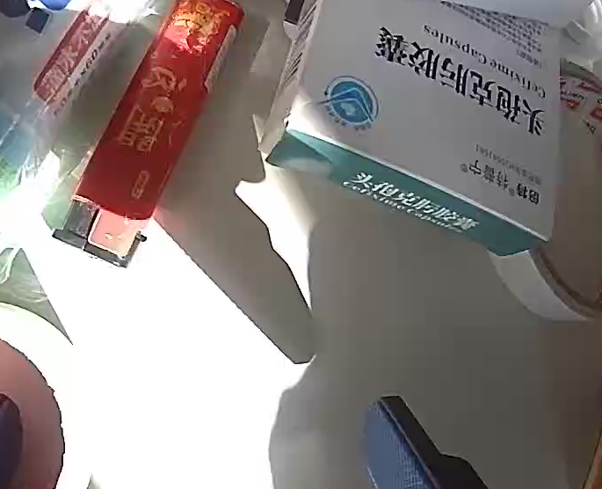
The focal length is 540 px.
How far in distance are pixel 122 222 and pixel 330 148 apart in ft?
0.165

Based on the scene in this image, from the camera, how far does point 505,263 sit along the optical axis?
0.160m

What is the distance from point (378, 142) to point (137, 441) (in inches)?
3.68

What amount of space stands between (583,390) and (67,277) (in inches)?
6.95

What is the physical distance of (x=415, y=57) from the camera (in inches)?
5.14

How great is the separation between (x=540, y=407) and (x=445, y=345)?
49mm

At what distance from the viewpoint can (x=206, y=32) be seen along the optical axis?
133 millimetres

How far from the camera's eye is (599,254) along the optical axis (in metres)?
0.179

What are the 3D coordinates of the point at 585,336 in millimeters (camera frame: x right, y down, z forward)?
(107, 32, 178)

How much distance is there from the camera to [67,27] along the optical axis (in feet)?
0.319

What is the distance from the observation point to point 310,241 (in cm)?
14.5

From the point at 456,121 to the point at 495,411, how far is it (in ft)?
0.293

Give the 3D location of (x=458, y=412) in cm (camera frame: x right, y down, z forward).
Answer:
(4.9, 5.0, 15.4)

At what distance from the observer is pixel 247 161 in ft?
0.473

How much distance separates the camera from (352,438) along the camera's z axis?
0.141 m

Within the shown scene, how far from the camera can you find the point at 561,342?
0.173 m

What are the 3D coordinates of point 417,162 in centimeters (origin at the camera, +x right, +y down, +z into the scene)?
(2.8, -1.9, 12.5)
